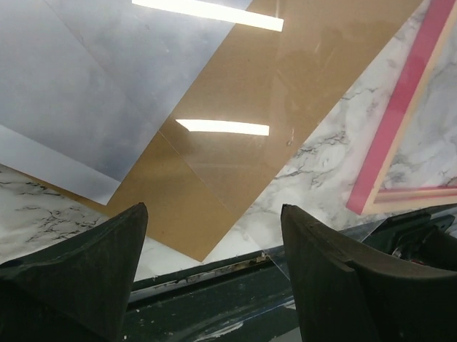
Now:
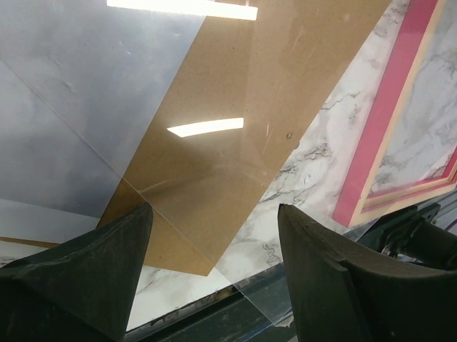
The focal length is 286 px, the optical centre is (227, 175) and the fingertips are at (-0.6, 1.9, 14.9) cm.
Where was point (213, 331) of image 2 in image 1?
[229, 298]
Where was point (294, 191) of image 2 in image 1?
[313, 172]
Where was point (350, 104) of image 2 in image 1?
[369, 98]
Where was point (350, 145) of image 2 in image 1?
[367, 137]
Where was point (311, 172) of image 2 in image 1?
[329, 157]
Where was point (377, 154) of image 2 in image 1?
[389, 152]
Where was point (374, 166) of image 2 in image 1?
[385, 163]
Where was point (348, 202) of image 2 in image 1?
[361, 193]
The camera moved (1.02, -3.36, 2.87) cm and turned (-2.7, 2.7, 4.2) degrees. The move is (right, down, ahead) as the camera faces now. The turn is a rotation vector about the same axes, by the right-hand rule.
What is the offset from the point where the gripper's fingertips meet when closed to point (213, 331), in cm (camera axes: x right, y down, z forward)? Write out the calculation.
In image 1: (229, 298)
Lens distortion: small
With the camera's turn undone = (229, 298) rotated by (2.7, -2.7, -4.2) degrees = (224, 282)
Disparity in y = 282 − 331 = -49 px
Pixels from centre = 282 − 175 = 107 px
Depth = (focal length × move down − pixels from centre × move ahead) ÷ disparity = (286 × (-3.36) − 107 × 2.87) ÷ (-49) = (-960.96 − 307.09) ÷ (-49) = -1268.05 ÷ (-49) = 25.9 cm
Right of the camera = (x − centre x) × depth ÷ focal length = (213 − 227) × 25.9 ÷ 286 = -1.3 cm
Down from the camera = (y − centre y) × depth ÷ focal length = (331 − 175) × 25.9 ÷ 286 = 14.1 cm
Offset = (right, down, depth) − fingertips = (-1.3, 14.1, 25.9) − (-0.6, 1.9, 14.9) = (-0.7, 12.2, 11.0) cm
Is that point where the fingertips would close? no
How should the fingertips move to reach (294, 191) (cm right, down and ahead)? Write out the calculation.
In image 1: (313, 172)
Lens distortion: small
With the camera's turn undone = (313, 172) rotated by (2.7, -2.7, -4.2) degrees = (298, 153)
Disparity in y = 153 − 191 = -38 px
Pixels from centre = 153 − 175 = -22 px
Depth = (focal length × move down − pixels from centre × move ahead) ÷ disparity = (286 × (-3.36) − (-22) × 2.87) ÷ (-38) = (-960.96 − (-63.14)) ÷ (-38) = -897.82 ÷ (-38) = 23.6 cm
Right of the camera = (x − centre x) × depth ÷ focal length = (294 − 227) × 23.6 ÷ 286 = 5.5 cm
Down from the camera = (y − centre y) × depth ÷ focal length = (191 − 175) × 23.6 ÷ 286 = 1.3 cm
Offset = (right, down, depth) − fingertips = (5.5, 1.3, 23.6) − (-0.6, 1.9, 14.9) = (6.1, -0.6, 8.7) cm
Is that point where the fingertips would close? no
